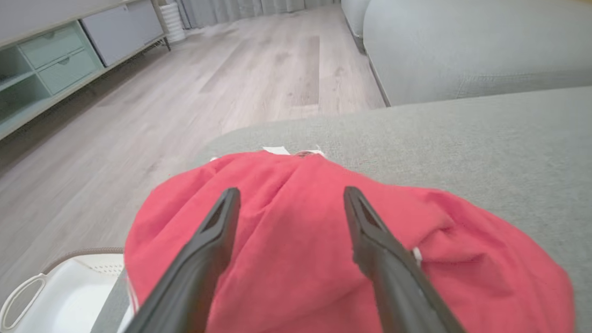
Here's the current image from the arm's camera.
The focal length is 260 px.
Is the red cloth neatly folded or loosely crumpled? Loosely crumpled.
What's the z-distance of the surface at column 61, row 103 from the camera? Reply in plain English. The surface at column 61, row 103 has a depth from the camera of 1777mm.
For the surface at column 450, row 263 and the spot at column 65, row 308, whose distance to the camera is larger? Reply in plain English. Ranking the surface at column 450, row 263 and the spot at column 65, row 308 by depth, the farther comes out as the spot at column 65, row 308.
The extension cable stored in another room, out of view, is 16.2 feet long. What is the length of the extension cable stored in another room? The extension cable is 16.2 feet long.
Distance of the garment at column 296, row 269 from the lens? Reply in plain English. Along the camera's viewing axis, the garment at column 296, row 269 is 112mm out.
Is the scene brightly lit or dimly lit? Brightly lit.
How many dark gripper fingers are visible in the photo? Two.
